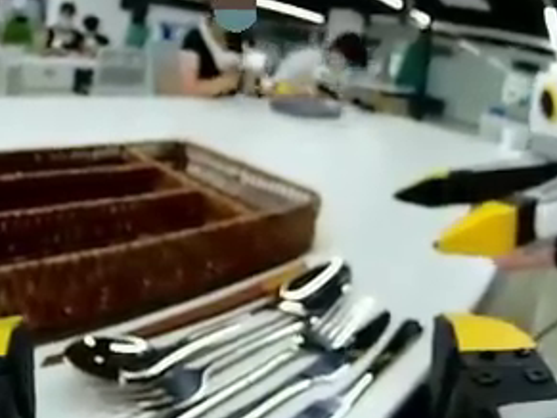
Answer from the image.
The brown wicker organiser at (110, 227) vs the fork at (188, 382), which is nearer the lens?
The fork, I think.
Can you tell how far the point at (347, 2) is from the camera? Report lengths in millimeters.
The camera is 4406 millimeters from the point at (347, 2).
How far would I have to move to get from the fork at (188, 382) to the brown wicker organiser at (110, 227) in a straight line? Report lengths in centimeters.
Straight line: 16.6 centimeters.
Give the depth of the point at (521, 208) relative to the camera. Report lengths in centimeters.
Estimated at 22.8 centimeters.
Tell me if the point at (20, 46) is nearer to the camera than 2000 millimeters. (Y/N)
N.
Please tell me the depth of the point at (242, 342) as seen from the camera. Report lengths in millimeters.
It's 259 millimeters away.
